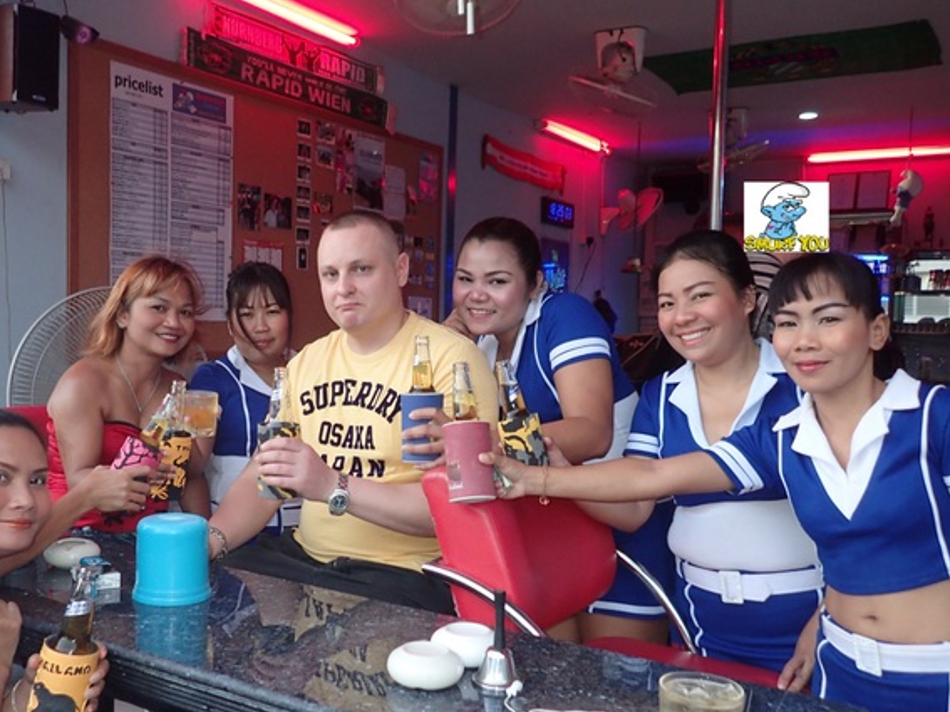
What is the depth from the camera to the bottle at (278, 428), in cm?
169.0
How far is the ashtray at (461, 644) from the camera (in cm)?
118.0
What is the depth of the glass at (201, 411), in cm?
212.0
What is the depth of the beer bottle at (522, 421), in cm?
170.0
